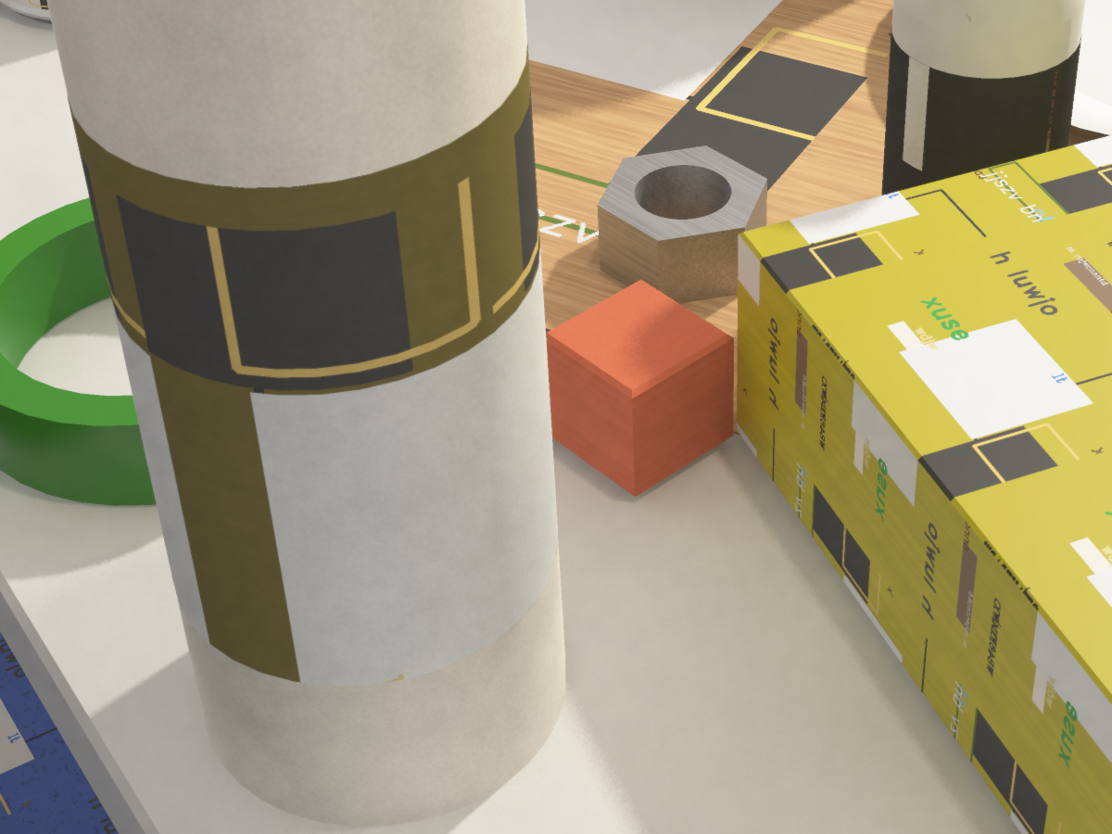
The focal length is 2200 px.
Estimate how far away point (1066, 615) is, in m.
0.385
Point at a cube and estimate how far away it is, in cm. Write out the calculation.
Pixel: (639, 386)
Edges: (592, 307), (689, 462)
Size in pixels = sqrt((689 - 592)**2 + (462 - 307)**2) = 183 px
True size ~ 4.2 cm
Distance from the camera = focal length * true size / size in pixels = 2200 * 4.2 / 183 = 50.5 cm
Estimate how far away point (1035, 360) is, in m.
0.440
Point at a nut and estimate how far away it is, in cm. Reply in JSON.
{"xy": [679, 245], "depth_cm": 54.4}
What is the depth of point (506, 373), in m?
0.380
